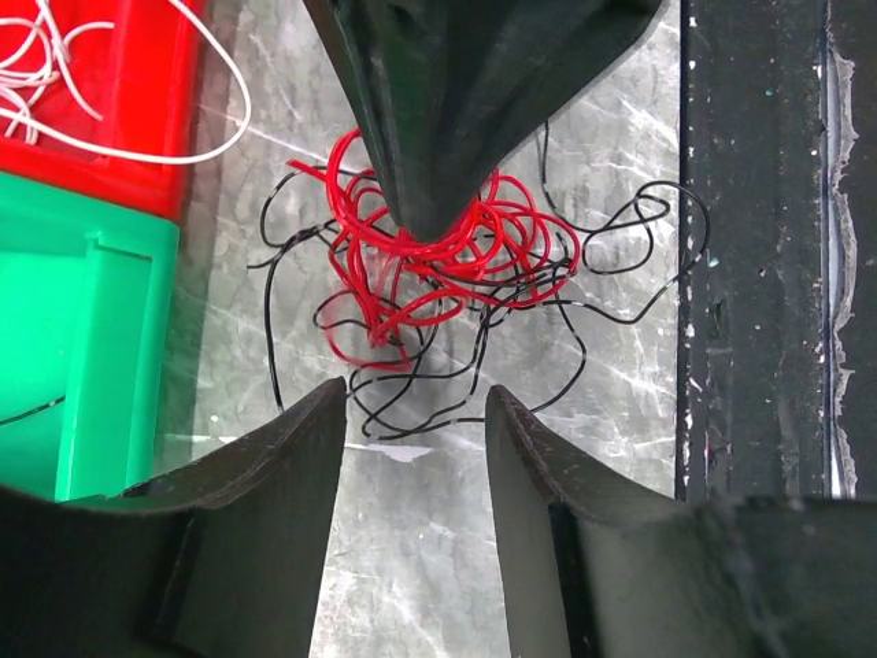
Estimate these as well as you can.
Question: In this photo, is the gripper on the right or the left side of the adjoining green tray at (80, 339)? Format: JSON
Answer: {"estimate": "right"}

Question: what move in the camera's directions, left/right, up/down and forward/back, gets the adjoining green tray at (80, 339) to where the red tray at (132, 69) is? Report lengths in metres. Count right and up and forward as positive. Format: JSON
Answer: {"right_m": 0.011, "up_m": 0.095, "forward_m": 0.010}

